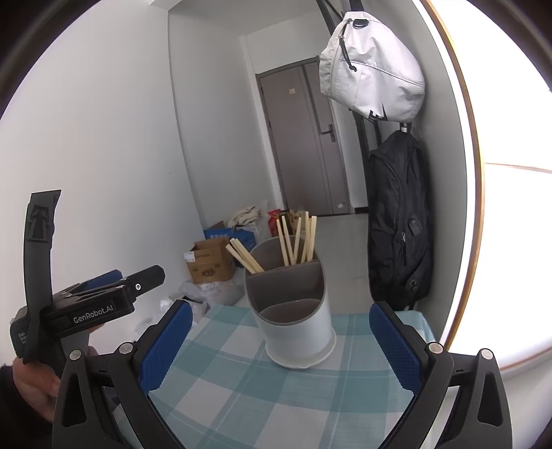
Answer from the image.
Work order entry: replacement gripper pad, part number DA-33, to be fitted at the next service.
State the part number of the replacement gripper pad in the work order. DA-33
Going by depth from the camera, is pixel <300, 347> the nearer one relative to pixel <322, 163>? yes
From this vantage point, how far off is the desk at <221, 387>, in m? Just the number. 0.261
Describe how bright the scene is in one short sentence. The scene is brightly lit, with the right side looking washed out.
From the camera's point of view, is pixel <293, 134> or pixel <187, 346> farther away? pixel <293, 134>
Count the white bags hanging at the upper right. One
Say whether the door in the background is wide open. No, it's closed.
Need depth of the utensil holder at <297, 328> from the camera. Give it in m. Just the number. 0.246
